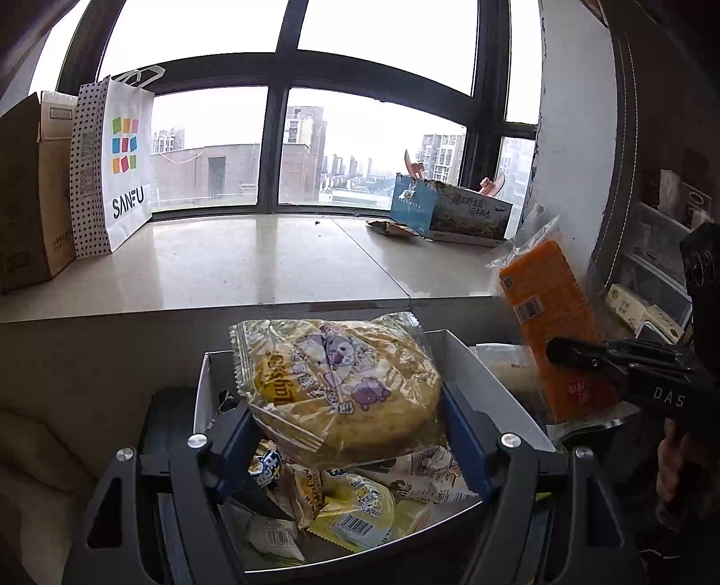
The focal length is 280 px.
Which lies at a shorter distance from the camera: the white box at (491, 383) or the spot at pixel (278, 88)?

The white box at (491, 383)

Is the spot at pixel (354, 167) nearer than 1 meter to the camera or not?

Yes

How much distance separates the camera from the spot at pixel (245, 354)?

Approximately 0.114 meters

How far apart are the spot at pixel (143, 349) and the white box at (491, 383) in real space, point to point?

Approximately 0.426 meters

Okay, how far behind the spot at pixel (143, 349) does the spot at pixel (313, 253) sit?

Approximately 0.212 meters

i need the depth for the spot at pixel (281, 220)

Approximately 0.687 meters

